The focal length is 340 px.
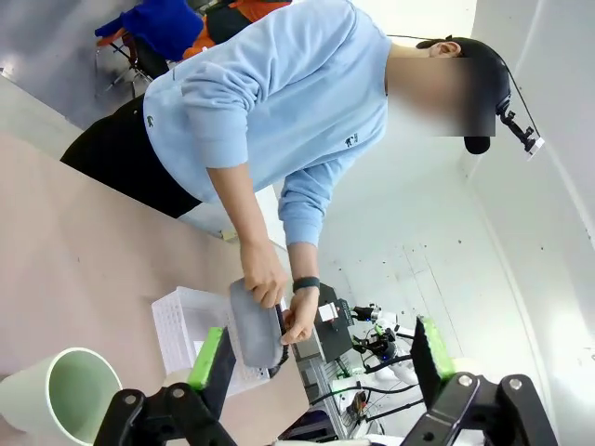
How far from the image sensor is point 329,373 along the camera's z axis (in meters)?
1.932

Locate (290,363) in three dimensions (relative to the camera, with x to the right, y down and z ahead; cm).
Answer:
(-2.4, 45.4, 106.7)

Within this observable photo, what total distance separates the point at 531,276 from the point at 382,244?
1484 millimetres

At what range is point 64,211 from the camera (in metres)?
0.445

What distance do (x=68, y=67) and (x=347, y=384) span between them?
2693mm

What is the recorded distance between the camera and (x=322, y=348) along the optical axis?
1.791 m

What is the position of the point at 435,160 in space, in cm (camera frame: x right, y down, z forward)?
(136.5, -67.4, 310.4)

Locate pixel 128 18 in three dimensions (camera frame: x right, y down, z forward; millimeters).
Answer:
(-1094, -1362, 1684)

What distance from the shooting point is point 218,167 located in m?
0.534

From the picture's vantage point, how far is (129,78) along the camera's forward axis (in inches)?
90.33

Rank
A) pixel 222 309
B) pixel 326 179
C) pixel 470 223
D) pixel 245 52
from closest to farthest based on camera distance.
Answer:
pixel 245 52
pixel 222 309
pixel 326 179
pixel 470 223

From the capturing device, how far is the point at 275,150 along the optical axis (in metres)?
0.690

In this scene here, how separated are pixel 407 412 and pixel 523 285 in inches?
63.84

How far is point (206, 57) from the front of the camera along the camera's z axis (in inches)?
21.96

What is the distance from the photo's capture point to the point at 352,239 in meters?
3.356

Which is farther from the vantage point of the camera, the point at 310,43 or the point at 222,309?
the point at 222,309

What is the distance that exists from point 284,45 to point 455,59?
33.0cm

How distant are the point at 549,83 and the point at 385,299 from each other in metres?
2.340

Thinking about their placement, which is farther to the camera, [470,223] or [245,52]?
[470,223]

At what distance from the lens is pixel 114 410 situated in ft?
0.285

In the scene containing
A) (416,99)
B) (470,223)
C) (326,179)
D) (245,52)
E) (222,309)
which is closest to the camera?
(245,52)

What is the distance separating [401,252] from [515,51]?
2.097 meters

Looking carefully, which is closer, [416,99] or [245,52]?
[245,52]
